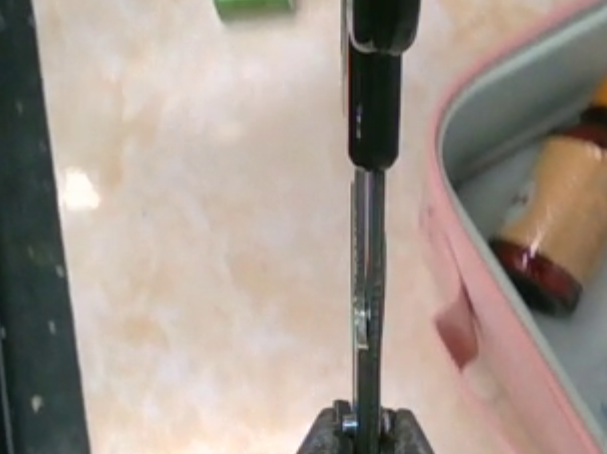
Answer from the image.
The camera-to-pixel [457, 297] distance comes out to 319 millimeters.
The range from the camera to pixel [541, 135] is 380 millimeters.
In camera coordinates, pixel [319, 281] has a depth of 385 millimeters.
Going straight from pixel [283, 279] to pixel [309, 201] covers 38 millimeters.
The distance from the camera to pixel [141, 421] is 377 millimeters.
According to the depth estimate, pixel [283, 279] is 388 millimeters from the camera.
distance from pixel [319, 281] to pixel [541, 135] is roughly 118 millimeters
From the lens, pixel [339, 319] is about 378 millimeters away.
